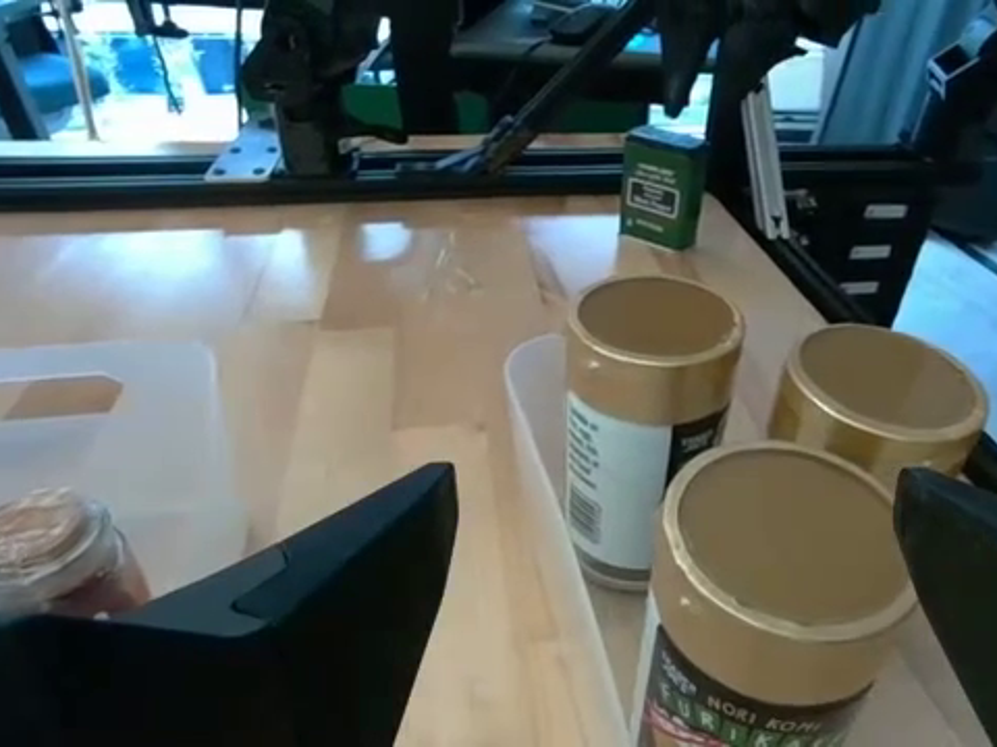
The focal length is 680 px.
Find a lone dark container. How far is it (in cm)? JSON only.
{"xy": [661, 187], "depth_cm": 51.4}
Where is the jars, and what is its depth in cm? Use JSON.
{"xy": [777, 561], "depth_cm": 14.5}
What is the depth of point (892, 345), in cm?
21.5
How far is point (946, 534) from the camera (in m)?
0.091
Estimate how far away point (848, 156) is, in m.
0.657
